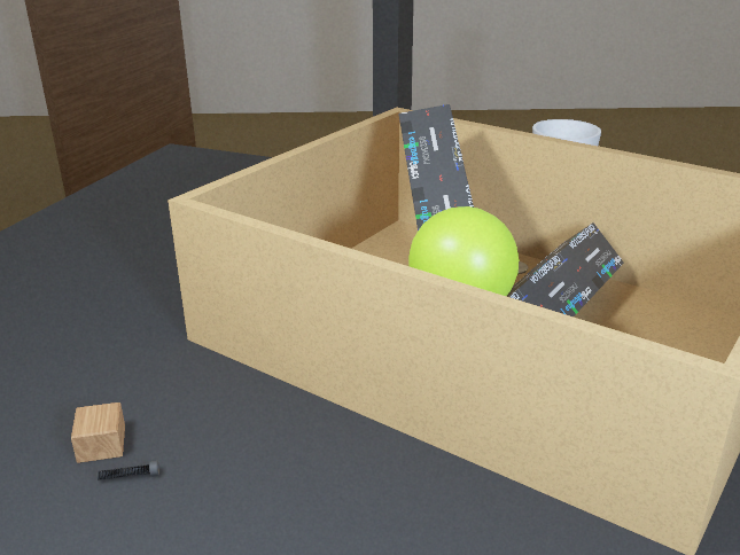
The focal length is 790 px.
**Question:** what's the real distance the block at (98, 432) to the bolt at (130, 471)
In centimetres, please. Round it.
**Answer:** 3 cm

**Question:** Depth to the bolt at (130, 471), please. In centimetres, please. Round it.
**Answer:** 49 cm

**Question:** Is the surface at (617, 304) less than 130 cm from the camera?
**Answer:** Yes

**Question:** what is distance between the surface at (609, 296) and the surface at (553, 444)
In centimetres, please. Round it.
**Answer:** 27 cm

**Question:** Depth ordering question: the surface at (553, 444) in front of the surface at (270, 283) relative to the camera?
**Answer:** Yes

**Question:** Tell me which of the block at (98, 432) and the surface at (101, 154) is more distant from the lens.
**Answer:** The surface at (101, 154)

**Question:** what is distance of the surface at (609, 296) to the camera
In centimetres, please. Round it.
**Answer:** 69 cm

